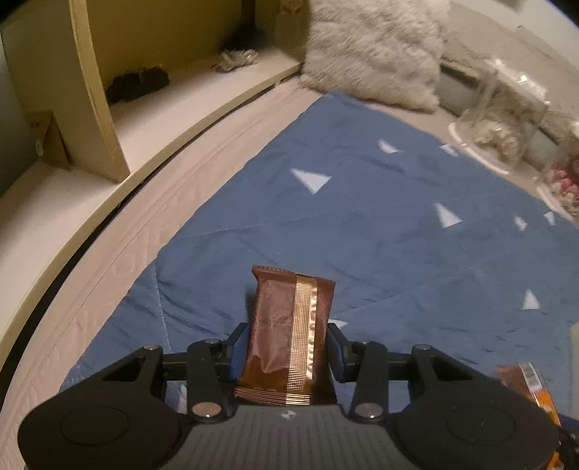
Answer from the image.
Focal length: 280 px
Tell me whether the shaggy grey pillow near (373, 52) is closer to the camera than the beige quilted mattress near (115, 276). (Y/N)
N
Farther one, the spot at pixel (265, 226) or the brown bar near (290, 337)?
the spot at pixel (265, 226)
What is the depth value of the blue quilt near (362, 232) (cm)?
26.6 cm
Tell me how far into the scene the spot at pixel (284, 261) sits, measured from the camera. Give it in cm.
23.0 cm
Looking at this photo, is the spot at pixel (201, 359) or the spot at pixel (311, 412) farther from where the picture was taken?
the spot at pixel (201, 359)
